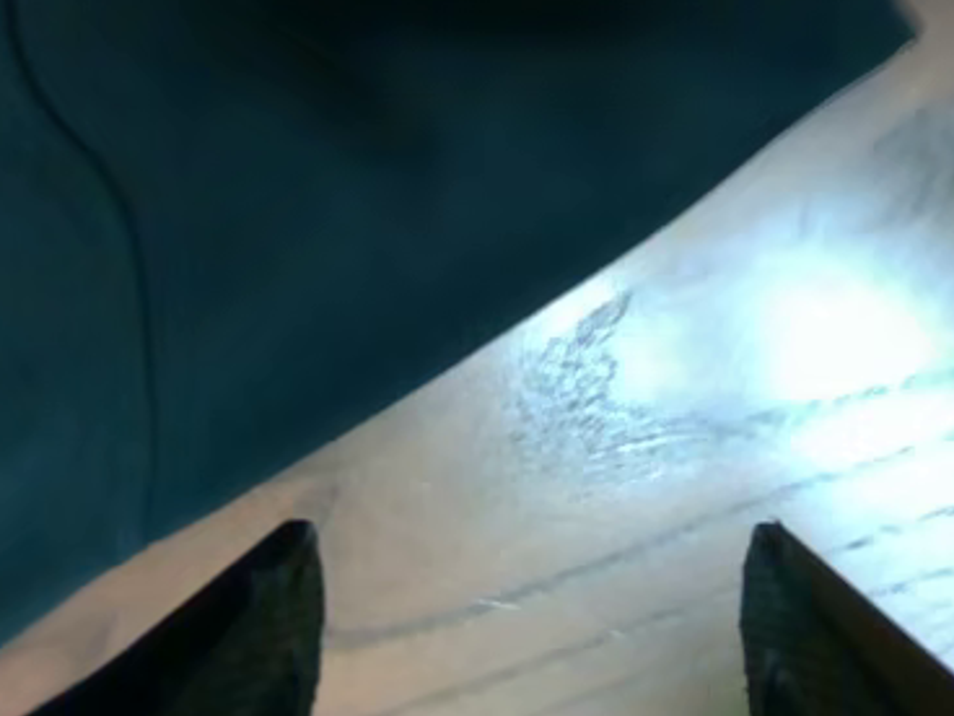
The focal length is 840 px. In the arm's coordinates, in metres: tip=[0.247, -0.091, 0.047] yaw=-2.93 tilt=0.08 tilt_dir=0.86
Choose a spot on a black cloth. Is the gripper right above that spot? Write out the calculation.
Black cloth: at (159, 190)
Spot straight below the gripper: (557, 316)
Gap right in the picture ~ -0.069 m
Gap up in the picture ~ 0.021 m
Picture right, in the arm's axes = (cos(yaw), sin(yaw)) = (cos(-2.93), sin(-2.93)) = (-0.978, -0.210)
Picture up, in the arm's axes = (-sin(yaw), cos(yaw)) = (0.210, -0.978)
Move = gap right * picture right + gap up * picture up = -0.069 * (-0.978, -0.210) + 0.021 * (0.210, -0.978) = (0.072, -0.006) m
Target = tip + move = (0.247, -0.091) + (0.072, -0.006) = (0.319, -0.097) m
Distance to move = sqrt(0.072**2 + (-0.006)**2) = 0.072 m
Lined up (within 0.02 m)? 0.072 >= 0.02, so no
